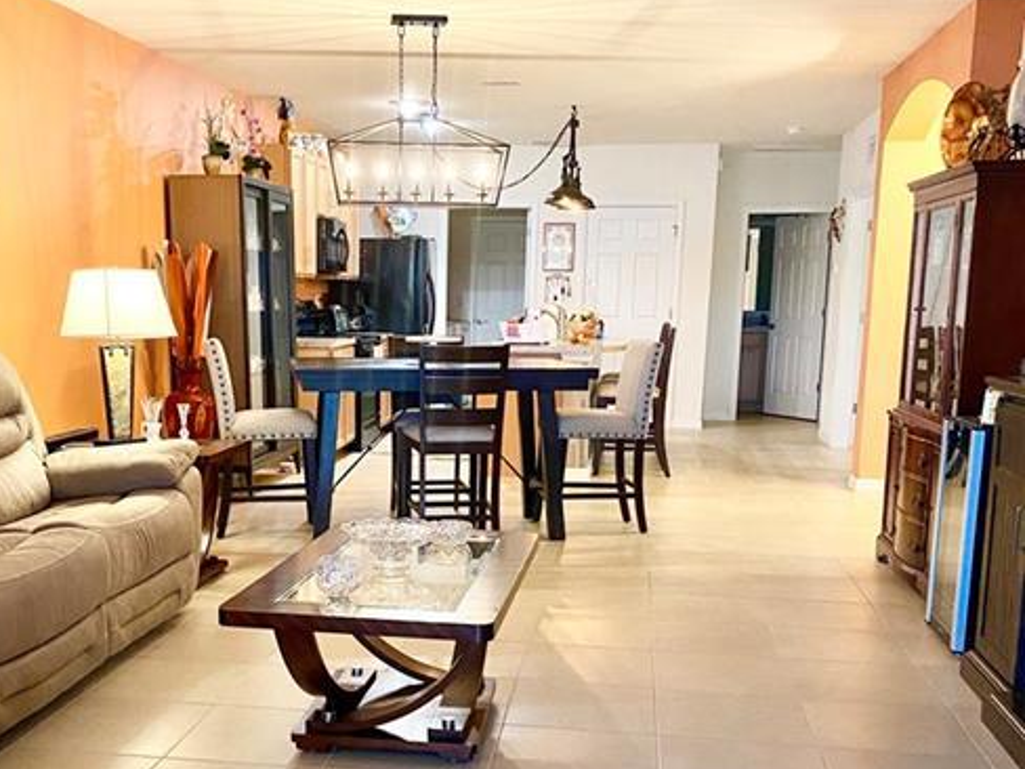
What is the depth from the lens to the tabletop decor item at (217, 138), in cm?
660.9
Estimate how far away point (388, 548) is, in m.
3.43
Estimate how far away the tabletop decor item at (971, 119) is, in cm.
442.2
